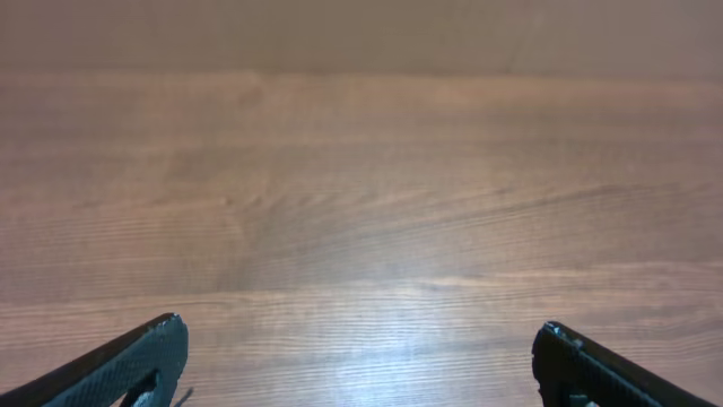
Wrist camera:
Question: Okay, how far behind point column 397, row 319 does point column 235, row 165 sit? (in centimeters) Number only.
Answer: 9.5

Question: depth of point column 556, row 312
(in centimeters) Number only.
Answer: 40.5

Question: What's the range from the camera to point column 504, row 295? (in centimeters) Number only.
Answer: 41.1

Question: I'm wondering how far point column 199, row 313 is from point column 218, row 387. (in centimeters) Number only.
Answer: 7.5

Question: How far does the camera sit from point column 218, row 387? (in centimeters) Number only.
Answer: 33.4

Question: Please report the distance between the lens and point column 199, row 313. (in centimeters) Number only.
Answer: 36.9

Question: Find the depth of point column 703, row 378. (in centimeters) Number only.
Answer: 38.0

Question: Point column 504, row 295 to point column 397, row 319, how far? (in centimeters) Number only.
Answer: 12.7

